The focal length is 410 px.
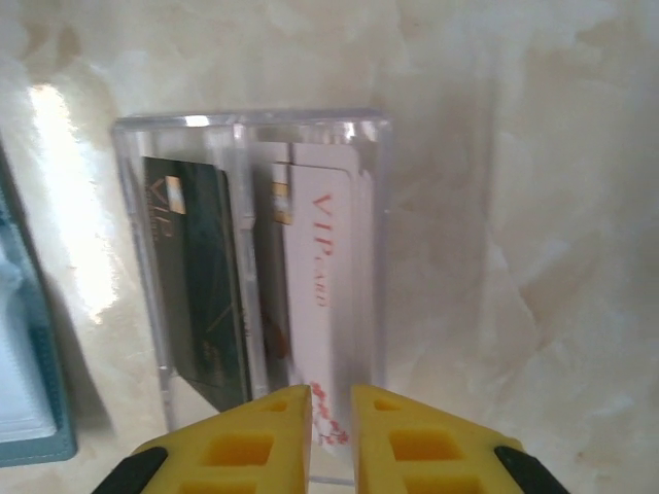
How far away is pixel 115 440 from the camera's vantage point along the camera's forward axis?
0.184 metres

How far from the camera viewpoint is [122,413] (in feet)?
0.590

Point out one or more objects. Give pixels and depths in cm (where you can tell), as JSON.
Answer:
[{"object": "dark card", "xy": [201, 288], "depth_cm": 12.4}, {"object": "clear plastic box", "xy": [252, 126]}, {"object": "pale card", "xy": [324, 257]}, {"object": "holder", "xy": [26, 340], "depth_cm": 15.5}]

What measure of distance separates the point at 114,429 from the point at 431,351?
0.147 meters

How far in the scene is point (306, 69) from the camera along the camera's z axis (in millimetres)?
138

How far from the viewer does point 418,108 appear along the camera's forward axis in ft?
0.471

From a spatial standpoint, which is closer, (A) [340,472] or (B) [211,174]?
(B) [211,174]

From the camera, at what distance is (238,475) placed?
5.8 cm

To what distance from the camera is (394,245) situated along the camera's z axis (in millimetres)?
159

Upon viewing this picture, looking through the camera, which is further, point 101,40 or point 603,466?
point 603,466

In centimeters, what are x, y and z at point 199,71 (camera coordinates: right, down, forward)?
(-4.5, -6.1, 13.7)

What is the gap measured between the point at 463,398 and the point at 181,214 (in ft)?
0.477

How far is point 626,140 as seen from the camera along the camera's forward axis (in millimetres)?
149

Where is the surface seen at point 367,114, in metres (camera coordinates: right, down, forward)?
(0.013, -0.048, 0.143)

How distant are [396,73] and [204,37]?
0.066 m

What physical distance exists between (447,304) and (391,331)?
0.026 meters

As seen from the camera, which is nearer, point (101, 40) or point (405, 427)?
point (405, 427)

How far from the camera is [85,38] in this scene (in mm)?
133
